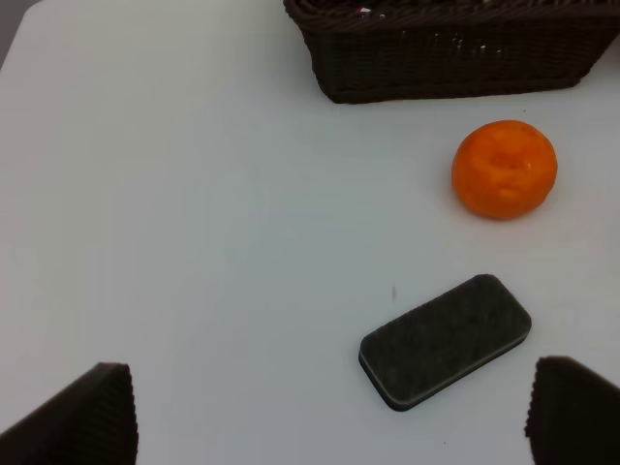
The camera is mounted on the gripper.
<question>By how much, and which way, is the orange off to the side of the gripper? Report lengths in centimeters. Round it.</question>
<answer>13 cm to the right.</answer>
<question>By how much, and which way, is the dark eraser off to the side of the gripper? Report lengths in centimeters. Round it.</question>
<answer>8 cm to the right.</answer>
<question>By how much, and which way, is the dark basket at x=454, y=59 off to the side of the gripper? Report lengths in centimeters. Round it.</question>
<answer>11 cm to the right.</answer>
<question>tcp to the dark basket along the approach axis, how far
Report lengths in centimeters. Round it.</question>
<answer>40 cm.</answer>
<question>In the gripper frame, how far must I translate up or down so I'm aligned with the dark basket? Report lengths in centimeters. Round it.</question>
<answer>2 cm up.</answer>
